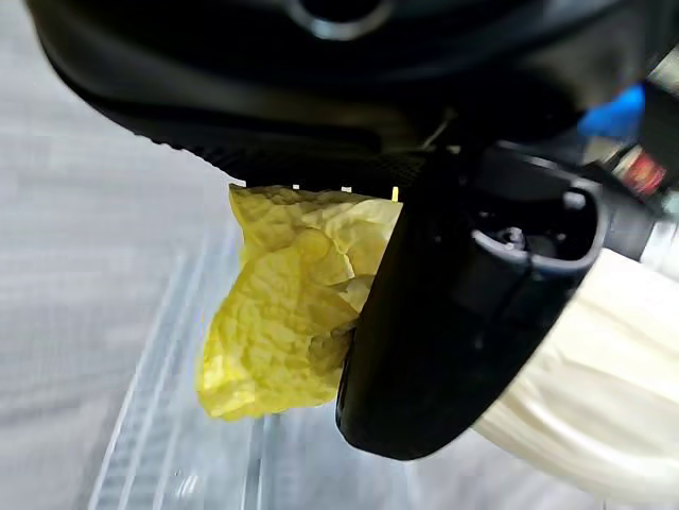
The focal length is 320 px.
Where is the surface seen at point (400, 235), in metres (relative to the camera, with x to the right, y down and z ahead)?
(0.009, -0.007, 0.065)

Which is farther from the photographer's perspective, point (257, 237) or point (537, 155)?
point (257, 237)

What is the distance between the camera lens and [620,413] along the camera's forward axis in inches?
3.47

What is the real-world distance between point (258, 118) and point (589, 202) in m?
0.057

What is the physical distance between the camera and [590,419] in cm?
9.0

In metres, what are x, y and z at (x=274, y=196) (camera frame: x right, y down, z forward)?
(-0.022, -0.020, 0.090)

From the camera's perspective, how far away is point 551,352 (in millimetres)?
91

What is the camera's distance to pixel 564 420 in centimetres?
9.1

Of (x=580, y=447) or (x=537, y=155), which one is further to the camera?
(x=580, y=447)

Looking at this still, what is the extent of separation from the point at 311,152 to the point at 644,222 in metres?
0.197

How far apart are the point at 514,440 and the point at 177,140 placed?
116 millimetres

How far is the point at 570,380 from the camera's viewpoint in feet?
0.296

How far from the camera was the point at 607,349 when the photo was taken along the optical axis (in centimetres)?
9.0

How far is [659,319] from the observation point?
0.089m

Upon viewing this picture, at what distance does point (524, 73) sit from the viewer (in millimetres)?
44

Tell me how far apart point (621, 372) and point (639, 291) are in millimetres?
23

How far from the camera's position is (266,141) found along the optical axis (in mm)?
64

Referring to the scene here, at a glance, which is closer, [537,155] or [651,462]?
[537,155]

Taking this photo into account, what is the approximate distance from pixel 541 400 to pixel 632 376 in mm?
25

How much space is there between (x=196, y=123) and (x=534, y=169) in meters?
0.059

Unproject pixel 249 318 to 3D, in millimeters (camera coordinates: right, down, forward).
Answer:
(-29, 13, 88)
